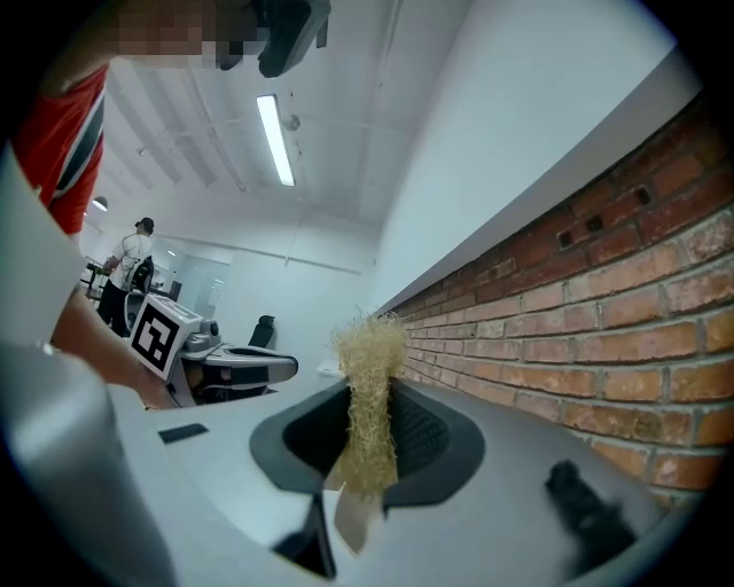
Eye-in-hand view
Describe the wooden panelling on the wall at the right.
The lower part of the wall at the right is brick, not wooden panelling.
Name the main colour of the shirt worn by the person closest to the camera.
Red
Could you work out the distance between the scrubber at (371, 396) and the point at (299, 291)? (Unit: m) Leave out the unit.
2.68
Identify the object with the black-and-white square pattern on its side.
It is a white block-shaped piece bearing a printed fiducial marker, attached to a gripper-like device.
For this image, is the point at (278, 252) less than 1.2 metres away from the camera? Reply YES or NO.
NO
